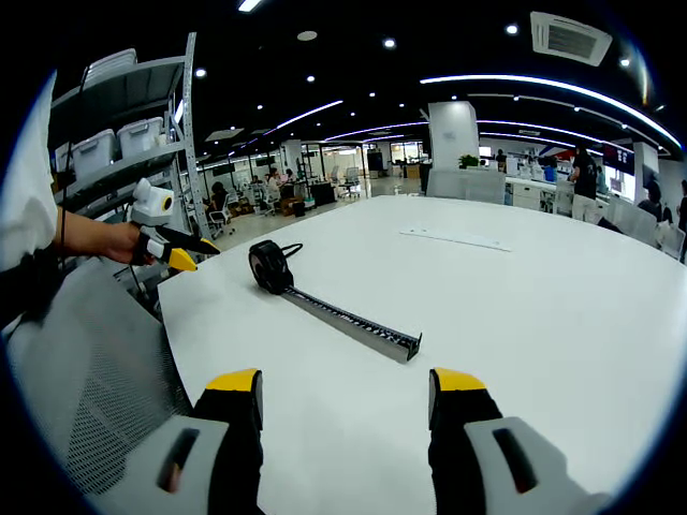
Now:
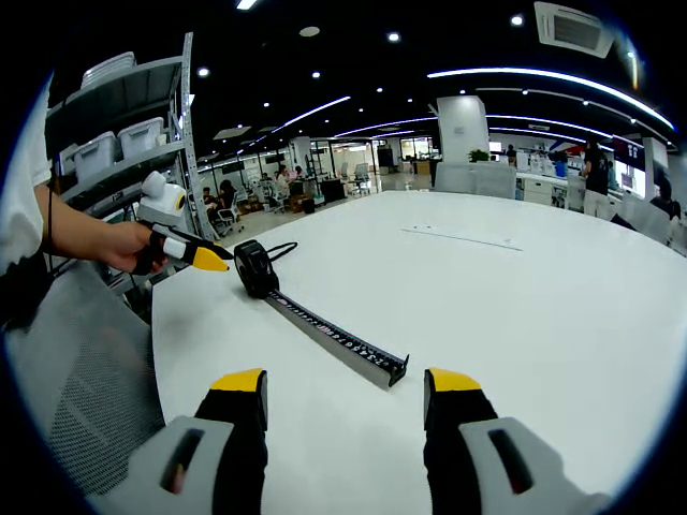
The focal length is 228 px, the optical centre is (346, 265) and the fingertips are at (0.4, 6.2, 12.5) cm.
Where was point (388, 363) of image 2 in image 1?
[405, 341]
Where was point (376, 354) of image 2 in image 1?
[393, 335]
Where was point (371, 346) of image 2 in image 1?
[389, 329]
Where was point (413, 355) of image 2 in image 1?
[425, 334]
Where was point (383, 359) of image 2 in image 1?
[400, 339]
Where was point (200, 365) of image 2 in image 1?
[224, 356]
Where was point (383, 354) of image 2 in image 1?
[399, 335]
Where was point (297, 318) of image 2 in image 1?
[317, 310]
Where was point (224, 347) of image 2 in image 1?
[244, 340]
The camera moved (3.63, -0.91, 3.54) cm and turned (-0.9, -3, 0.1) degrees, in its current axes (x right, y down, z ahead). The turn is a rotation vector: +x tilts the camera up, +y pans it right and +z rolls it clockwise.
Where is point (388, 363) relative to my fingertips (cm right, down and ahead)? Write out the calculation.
In image 1: (405, 341)
Lens distortion: small
Without the rotation = (405, 341) rotated by (0.9, 3, -0.1) degrees = (418, 338)
Disparity in x = 418 - 388 = 30 px
Pixels from centre = 418 - 346 = 72 px
Depth = (focal length × move right - pixels from centre × move ahead) / disparity = (228 × 3.63 - 72 × 3.54) / 30 = (827.64 - 254.88) / 30 = 572.76 / 30 = 19.1 cm
Right of the camera ≈ 3.8 cm
Down from the camera ≈ 8.9 cm
From the fingertips = (right, down, depth) - fingertips = (3.8, 8.9, 19.1) - (0.4, 6.2, 12.5) = (3.4, 2.7, 6.6) cm
Is that point where the fingertips would close? no
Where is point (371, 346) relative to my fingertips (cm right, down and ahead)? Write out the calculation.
In image 1: (389, 329)
Lens distortion: small
Without the rotation = (389, 329) rotated by (0.9, 3, -0.1) degrees = (401, 326)
Disparity in x = 401 - 371 = 30 px
Pixels from centre = 401 - 346 = 55 px
Depth = (focal length × move right - pixels from centre × move ahead) / disparity = (228 × 3.63 - 55 × 3.54) / 30 = (827.64 - 194.7) / 30 = 632.94 / 30 = 21.1 cm
Right of the camera ≈ 2.4 cm
Down from the camera ≈ 7.8 cm
From the fingertips = (right, down, depth) - fingertips = (2.4, 7.8, 21.1) - (0.4, 6.2, 12.5) = (2.0, 1.6, 8.6) cm
Is that point where the fingertips would close? no
